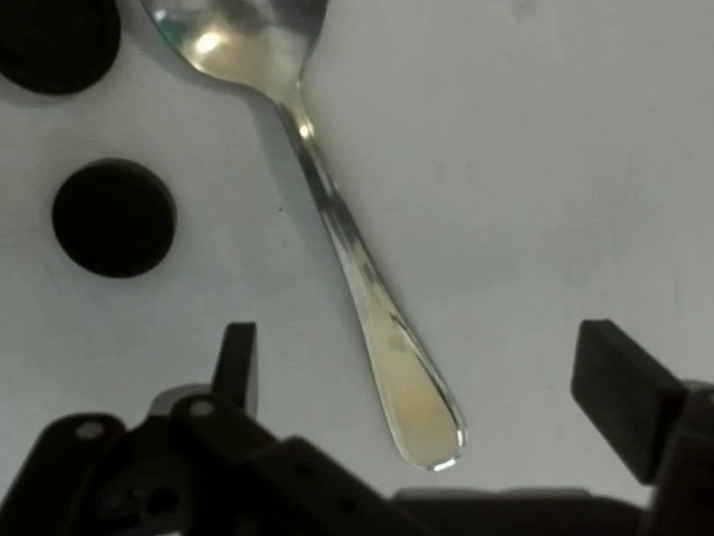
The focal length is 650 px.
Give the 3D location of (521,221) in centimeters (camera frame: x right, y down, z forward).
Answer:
(4.4, -1.3, 18.0)

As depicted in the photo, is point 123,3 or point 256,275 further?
point 256,275

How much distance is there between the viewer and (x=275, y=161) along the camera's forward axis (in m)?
0.166

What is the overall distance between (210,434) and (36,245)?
9.4 cm

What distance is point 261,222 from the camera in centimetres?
17.3

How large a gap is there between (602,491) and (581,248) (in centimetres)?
8.9

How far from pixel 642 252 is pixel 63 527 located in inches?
6.36

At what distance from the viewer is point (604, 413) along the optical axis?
0.155 m

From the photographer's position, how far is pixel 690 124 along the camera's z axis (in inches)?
6.83

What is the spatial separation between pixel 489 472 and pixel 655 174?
104 mm

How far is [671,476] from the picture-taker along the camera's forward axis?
0.309ft

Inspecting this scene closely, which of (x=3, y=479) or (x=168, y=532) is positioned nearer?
(x=168, y=532)

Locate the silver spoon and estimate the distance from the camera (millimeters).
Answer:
(349,236), 175 millimeters

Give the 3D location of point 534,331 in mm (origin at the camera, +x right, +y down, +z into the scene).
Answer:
(51, 19, 194)

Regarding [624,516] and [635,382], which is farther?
[635,382]

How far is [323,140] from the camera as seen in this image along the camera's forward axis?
166mm

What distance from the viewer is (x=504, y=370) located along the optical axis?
19.9 cm

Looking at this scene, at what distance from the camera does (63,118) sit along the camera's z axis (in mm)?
156
